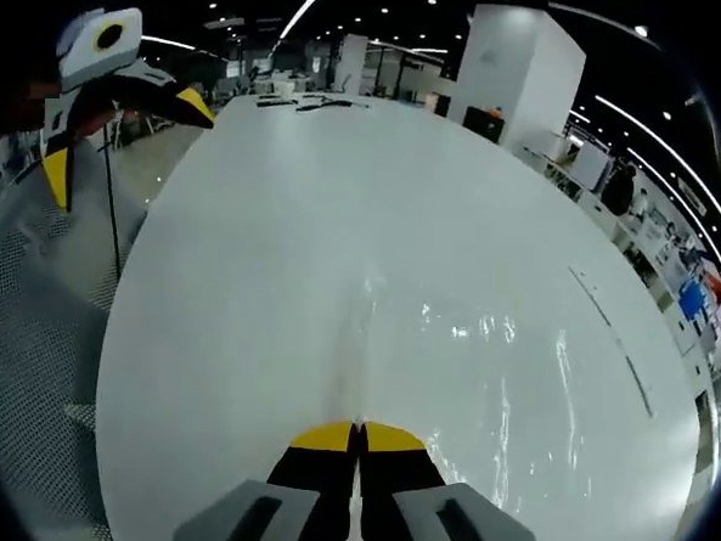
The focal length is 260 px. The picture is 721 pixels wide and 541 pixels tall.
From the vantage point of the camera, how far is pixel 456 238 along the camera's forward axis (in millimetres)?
289

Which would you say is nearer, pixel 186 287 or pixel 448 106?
pixel 186 287

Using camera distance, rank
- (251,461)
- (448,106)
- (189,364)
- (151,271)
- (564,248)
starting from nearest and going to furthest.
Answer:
(251,461), (189,364), (151,271), (564,248), (448,106)

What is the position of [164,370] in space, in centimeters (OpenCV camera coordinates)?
(-12.9, 6.1, 12.3)

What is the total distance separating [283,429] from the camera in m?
0.118

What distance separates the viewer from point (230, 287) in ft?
0.596

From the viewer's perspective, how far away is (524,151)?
1986mm

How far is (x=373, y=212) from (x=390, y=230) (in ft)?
0.119

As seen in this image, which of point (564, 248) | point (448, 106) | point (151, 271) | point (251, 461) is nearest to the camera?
point (251, 461)

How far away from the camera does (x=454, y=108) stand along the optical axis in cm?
236.0

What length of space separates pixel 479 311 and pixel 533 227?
0.296 m

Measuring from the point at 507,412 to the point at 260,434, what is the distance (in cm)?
16.9

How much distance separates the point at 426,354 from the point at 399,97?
657.3 cm

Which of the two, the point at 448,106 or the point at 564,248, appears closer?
the point at 564,248

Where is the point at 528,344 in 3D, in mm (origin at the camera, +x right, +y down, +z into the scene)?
(157, 64, 194)

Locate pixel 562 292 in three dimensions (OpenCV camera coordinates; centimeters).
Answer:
(27.3, 2.0, 26.8)

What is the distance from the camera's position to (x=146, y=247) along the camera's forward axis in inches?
7.66

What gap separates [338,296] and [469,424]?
135 mm

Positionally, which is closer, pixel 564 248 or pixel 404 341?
pixel 404 341

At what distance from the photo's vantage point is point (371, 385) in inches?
5.82

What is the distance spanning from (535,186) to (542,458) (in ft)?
2.598

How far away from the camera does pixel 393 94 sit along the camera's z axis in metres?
5.004

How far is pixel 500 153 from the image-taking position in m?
0.872
